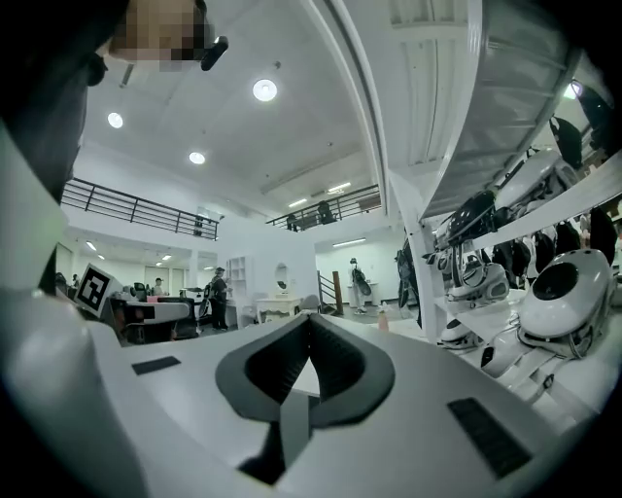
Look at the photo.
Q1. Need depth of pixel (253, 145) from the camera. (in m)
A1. 4.541 meters

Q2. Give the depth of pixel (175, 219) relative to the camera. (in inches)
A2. 163.9 inches

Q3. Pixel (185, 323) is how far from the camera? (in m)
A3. 1.530 meters

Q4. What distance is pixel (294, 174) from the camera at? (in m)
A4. 6.389 meters

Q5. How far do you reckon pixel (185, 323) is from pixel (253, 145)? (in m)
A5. 5.600 meters

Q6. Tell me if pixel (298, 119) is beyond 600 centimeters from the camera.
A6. nope

